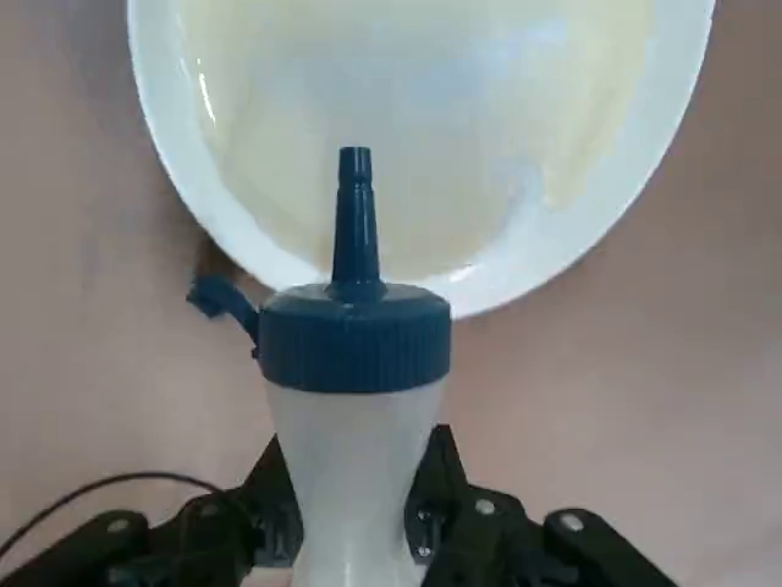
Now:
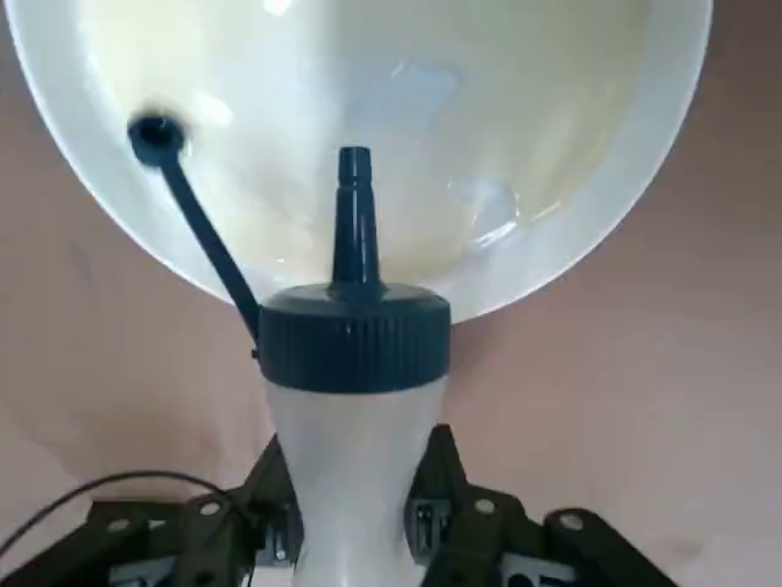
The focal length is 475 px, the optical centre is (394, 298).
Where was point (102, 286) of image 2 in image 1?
[107, 294]
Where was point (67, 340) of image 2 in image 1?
[41, 371]
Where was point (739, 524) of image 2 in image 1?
[703, 549]
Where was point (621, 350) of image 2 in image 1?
[613, 349]
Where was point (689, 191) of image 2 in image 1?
[670, 183]
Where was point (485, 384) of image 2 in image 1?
[493, 399]
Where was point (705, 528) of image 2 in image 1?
[676, 560]
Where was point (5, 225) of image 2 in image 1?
[10, 214]
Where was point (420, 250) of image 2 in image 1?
[456, 238]
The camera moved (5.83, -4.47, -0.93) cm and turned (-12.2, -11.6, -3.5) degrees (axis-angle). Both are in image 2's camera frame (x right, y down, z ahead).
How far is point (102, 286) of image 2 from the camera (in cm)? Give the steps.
Match in image 1: (107, 294)
Lens distortion: small
Without the rotation = (107, 294) rotated by (12.2, 11.6, 3.5) degrees = (224, 182)
Disparity in x = 224 - 102 = 122 px
Pixels from centre = 224 - 394 = -170 px
Depth = (focal length * move right - pixels from centre * move ahead) / disparity = (475 * 5.83 - (-170) * (-0.93)) / 122 = (2769.25 - 158.1) / 122 = 2611.15 / 122 = 21.4 cm
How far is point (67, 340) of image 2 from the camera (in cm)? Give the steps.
Match in image 1: (41, 371)
Lens distortion: small
Without the rotation = (41, 371) rotated by (12.2, 11.6, 3.5) degrees = (173, 250)
Disparity in x = 173 - 67 = 106 px
Pixels from centre = 173 - 394 = -221 px
Depth = (focal length * move right - pixels from centre * move ahead) / disparity = (475 * 5.83 - (-221) * (-0.93)) / 106 = (2769.25 - 205.53) / 106 = 2563.72 / 106 = 24.2 cm
